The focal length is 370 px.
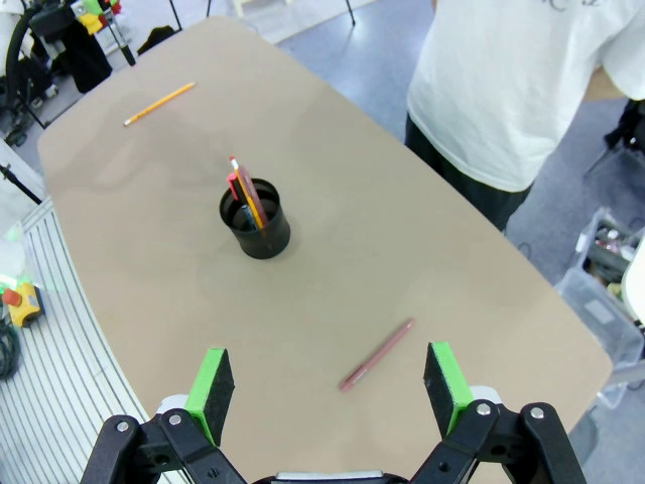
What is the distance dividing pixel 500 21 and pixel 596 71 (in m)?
0.176

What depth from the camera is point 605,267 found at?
123.0 centimetres

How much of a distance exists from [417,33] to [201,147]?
6.896 feet

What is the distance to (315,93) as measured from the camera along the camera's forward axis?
671 millimetres

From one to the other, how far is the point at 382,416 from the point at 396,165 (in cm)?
39.5

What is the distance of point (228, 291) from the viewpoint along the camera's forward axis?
0.533m

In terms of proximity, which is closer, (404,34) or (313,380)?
(313,380)

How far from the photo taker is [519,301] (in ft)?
1.627

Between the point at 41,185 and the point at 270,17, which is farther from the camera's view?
the point at 270,17

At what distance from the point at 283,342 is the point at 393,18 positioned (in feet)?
8.141

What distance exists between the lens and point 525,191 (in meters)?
0.735

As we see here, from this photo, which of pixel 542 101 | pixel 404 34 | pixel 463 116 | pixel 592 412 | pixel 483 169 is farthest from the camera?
pixel 404 34

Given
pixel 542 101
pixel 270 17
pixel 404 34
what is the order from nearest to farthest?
pixel 542 101
pixel 404 34
pixel 270 17

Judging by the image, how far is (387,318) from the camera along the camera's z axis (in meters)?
0.503

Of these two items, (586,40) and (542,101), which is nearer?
(586,40)

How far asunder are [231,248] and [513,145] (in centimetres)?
52.9

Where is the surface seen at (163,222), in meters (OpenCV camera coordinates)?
(-0.271, -0.051, 0.586)

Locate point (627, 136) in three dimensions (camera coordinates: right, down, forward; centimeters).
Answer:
(177.5, -67.3, 151.7)

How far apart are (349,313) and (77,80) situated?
1.930 meters

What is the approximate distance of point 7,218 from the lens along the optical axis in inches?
50.61

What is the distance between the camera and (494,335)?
1.579 ft

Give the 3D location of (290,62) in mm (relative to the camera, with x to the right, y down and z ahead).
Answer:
(-68, -409, 714)

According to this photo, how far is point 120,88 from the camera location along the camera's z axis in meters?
0.738
